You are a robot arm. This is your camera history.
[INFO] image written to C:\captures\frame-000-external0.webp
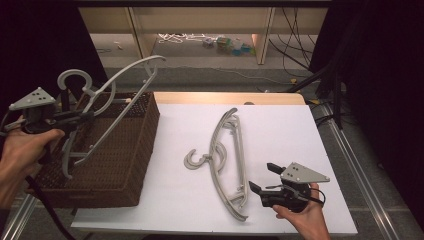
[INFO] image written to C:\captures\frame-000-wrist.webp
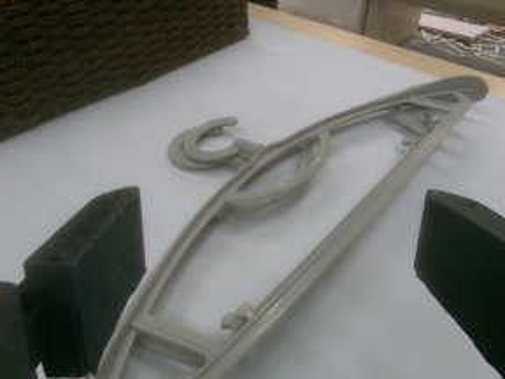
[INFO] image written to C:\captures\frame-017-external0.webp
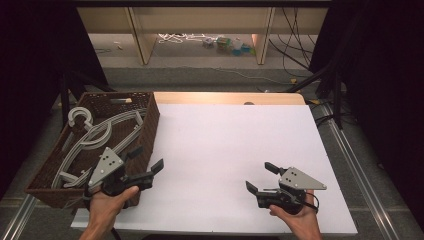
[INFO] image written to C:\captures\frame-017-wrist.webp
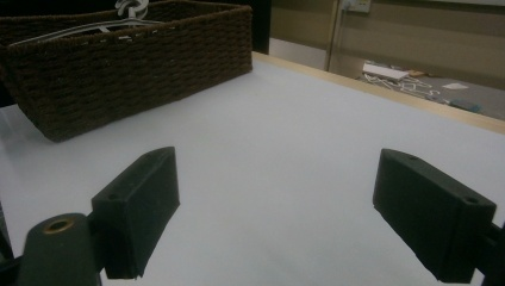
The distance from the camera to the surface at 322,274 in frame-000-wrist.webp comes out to 25.3 cm.
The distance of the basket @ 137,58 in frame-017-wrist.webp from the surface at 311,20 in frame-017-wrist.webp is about 167.4 cm.
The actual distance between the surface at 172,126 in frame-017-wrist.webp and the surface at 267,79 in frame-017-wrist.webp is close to 22.8 cm.
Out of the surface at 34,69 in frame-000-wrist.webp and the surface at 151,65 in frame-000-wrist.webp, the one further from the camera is the surface at 151,65 in frame-000-wrist.webp.
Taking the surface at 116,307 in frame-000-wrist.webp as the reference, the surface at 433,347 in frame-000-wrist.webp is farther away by 13.5 cm.
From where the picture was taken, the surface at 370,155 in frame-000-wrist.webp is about 34.2 cm away.
